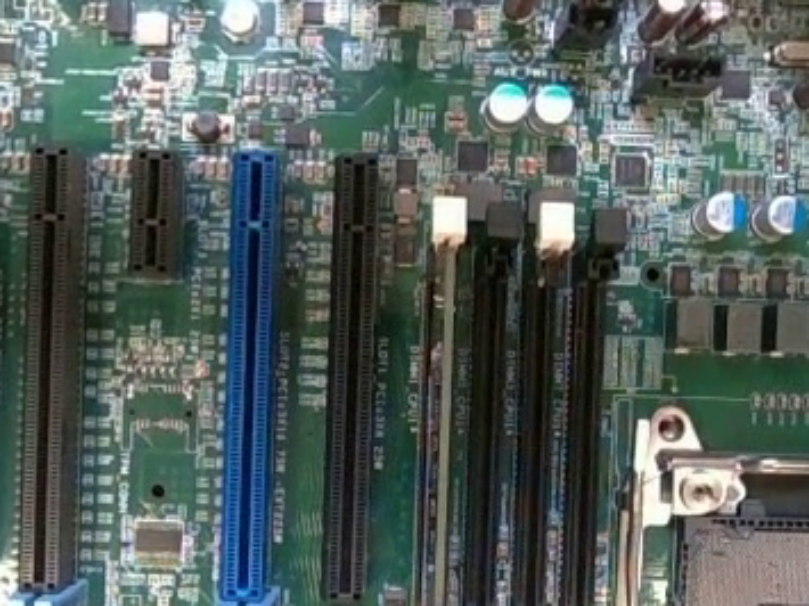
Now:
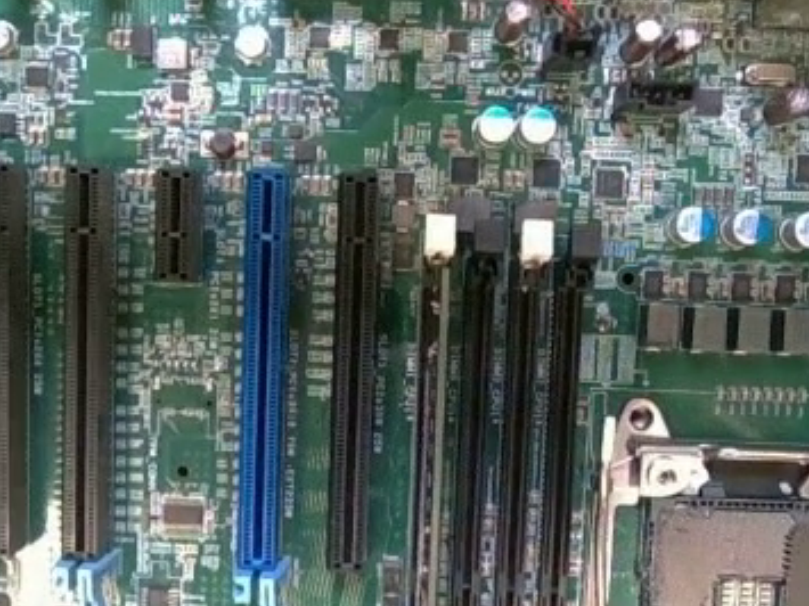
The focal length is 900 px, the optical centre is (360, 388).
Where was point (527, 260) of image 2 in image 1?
[545, 249]
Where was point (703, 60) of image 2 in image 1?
[727, 39]
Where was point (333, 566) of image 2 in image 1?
[329, 596]
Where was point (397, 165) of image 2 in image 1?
[399, 150]
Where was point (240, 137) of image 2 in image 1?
[225, 120]
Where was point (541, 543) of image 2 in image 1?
[562, 570]
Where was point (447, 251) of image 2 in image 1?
[457, 237]
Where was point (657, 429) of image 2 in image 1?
[688, 441]
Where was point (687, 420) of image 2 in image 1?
[720, 430]
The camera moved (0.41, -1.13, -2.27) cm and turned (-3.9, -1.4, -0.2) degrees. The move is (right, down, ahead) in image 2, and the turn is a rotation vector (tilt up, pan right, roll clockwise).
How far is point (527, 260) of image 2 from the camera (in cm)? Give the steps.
Match in image 1: (545, 249)
Lens distortion: small
Corrected for the turn = (545, 249) rotated by (3.9, 1.4, 0.2) degrees = (571, 185)
Disparity in y = 185 - 260 = -75 px
Pixels from centre = 185 - 388 = -203 px
Depth = (focal length * move down - pixels from centre * move ahead) / disparity = (900 * (-1.13) - (-203) * (-2.27)) / (-75) = (-1017 - 460.81) / (-75) = -1477.81 / (-75) = 19.7 cm
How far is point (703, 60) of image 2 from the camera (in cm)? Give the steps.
Match in image 1: (727, 39)
Lens distortion: small
Corrected for the turn = (727, 39) rotated by (3.9, 1.4, 0.2) degrees = (766, -36)
Disparity in y = -36 - 60 = -96 px
Pixels from centre = -36 - 388 = -424 px
Depth = (focal length * move down - pixels from centre * move ahead) / disparity = (900 * (-1.13) - (-424) * (-2.27)) / (-96) = (-1017 - 962.48) / (-96) = -1979.48 / (-96) = 20.6 cm
